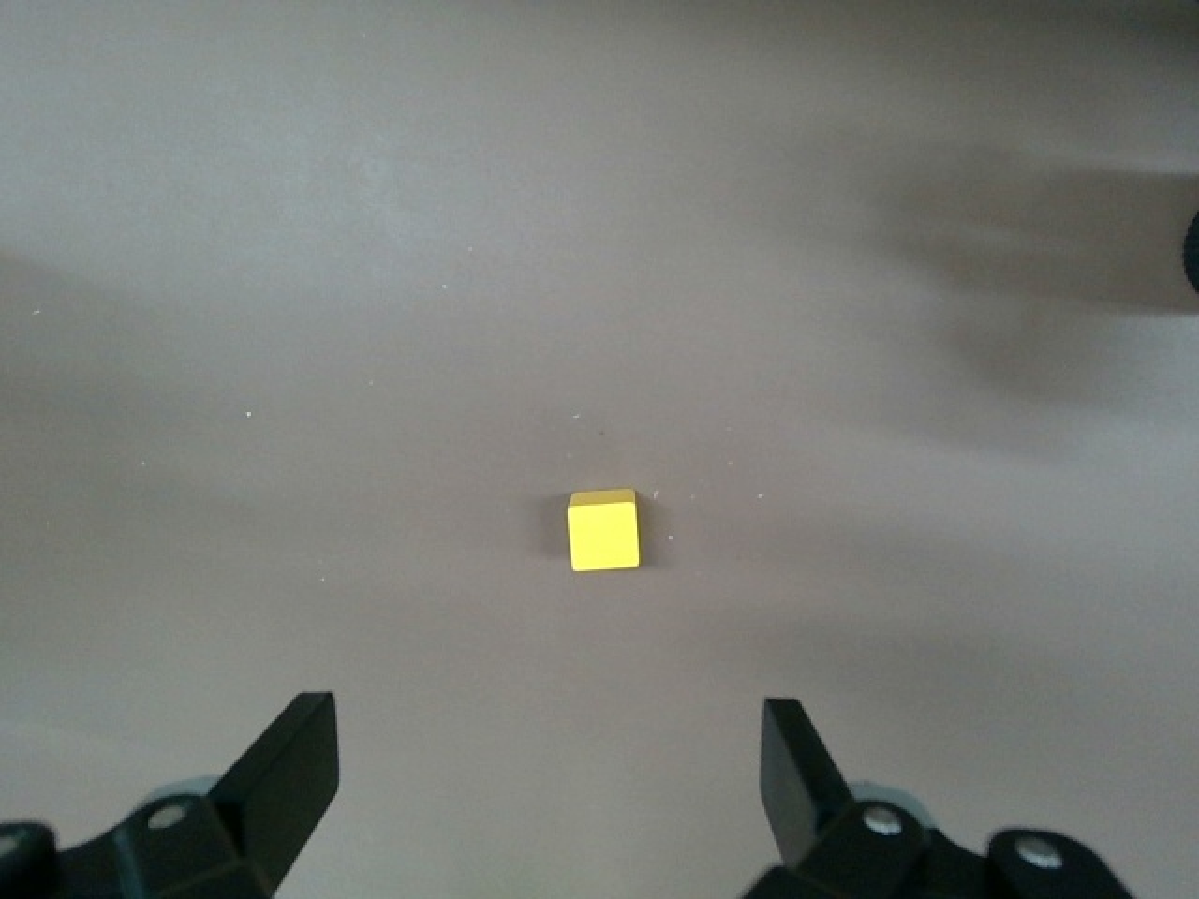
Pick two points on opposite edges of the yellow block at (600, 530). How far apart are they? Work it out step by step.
Real size ≈ 4.7 cm
Edges: (570, 532), (635, 528)
Size in pixels = √((635 - 570)² + (532 - 528)²) = 65 px
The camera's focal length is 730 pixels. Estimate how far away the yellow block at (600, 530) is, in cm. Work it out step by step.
Depth = focal length · real size / size in pixels = 730 · 4.7 / 65 = 52.8 cm
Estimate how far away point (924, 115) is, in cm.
51.4
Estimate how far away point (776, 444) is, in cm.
55.9
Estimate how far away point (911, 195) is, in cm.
52.3
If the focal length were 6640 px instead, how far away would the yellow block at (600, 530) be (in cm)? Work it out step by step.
Depth = focal length · real size / size in pixels = 6640 · 4.7 / 65 = 480.1 cm
